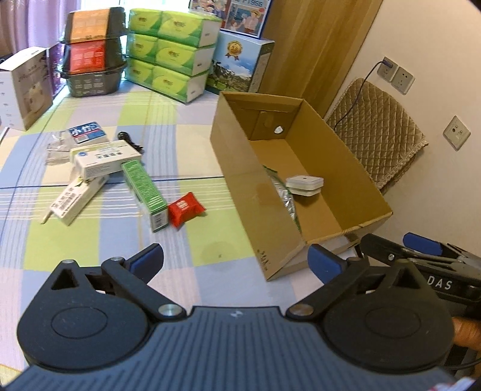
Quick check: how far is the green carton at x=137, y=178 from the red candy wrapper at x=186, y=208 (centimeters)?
9.2 cm
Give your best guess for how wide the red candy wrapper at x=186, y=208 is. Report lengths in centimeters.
3.8 cm
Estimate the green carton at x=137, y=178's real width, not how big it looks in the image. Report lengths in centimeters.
3.3 cm
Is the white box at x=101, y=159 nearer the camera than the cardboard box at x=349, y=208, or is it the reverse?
The white box
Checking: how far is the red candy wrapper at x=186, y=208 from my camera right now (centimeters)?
35.5 cm
